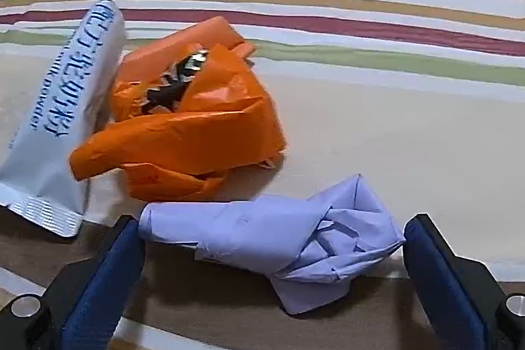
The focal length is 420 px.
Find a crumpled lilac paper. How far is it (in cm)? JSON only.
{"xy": [308, 243], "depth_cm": 11.2}
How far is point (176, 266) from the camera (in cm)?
12.6
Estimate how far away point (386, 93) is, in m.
0.168
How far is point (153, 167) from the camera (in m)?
0.119
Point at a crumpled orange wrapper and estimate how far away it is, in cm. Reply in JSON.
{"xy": [186, 118], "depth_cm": 12.1}
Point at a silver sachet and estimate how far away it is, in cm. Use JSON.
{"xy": [64, 125], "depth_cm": 14.0}
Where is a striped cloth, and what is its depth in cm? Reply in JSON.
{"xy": [410, 57], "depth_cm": 18.1}
